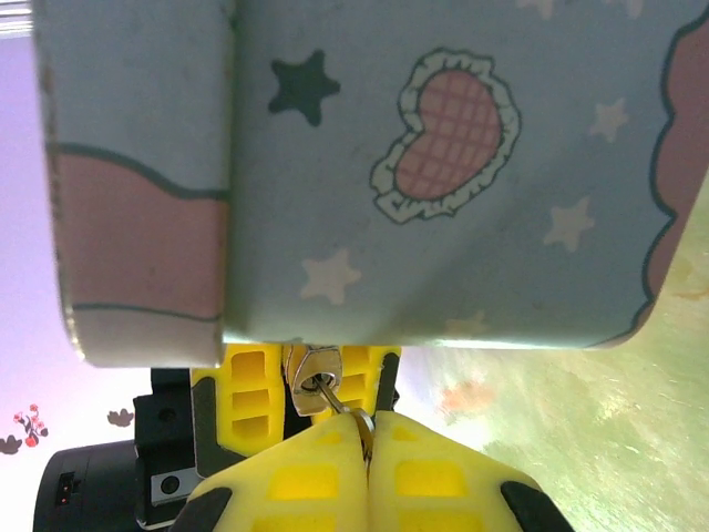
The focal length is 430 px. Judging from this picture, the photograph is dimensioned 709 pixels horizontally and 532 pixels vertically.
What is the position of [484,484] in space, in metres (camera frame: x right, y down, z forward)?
(0.019, 0.032, 0.062)

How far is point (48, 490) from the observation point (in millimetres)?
190

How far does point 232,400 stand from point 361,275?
0.068 meters

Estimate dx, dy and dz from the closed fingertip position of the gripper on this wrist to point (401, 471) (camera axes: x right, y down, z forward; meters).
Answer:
(0.005, -0.004, -0.024)

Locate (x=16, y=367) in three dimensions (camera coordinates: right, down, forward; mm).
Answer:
(-563, 166, 703)

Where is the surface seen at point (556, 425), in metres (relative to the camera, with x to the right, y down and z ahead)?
(0.068, 0.054, 0.147)

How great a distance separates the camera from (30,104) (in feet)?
2.307

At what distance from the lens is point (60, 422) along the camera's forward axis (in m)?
0.715

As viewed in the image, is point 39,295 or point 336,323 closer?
point 336,323

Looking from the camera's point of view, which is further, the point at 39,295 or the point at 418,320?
the point at 39,295

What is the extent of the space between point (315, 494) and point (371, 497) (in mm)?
14

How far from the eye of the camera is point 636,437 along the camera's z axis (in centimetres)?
11.1

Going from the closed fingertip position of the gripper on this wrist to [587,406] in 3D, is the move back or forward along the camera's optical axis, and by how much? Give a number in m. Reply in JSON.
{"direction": "forward", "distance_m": 0.036}

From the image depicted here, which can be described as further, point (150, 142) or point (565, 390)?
point (565, 390)

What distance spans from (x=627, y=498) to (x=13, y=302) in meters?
0.868

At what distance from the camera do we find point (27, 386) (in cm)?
70.6

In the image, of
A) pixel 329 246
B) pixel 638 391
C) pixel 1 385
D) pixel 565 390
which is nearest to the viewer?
pixel 329 246

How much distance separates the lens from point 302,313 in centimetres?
7.2

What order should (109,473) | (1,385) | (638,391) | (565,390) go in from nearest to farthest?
(638,391) < (565,390) < (109,473) < (1,385)

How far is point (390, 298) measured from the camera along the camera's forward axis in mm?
74

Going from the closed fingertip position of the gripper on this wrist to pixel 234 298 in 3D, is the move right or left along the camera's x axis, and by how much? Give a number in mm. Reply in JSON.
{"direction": "left", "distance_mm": 21}

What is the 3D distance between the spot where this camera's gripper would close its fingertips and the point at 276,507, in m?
0.037

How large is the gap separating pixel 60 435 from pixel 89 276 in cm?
85.9

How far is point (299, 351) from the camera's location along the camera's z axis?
10.9cm

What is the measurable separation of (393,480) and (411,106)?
5.6cm

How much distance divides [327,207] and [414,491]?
0.049 meters

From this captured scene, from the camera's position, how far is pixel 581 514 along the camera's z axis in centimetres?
14.2
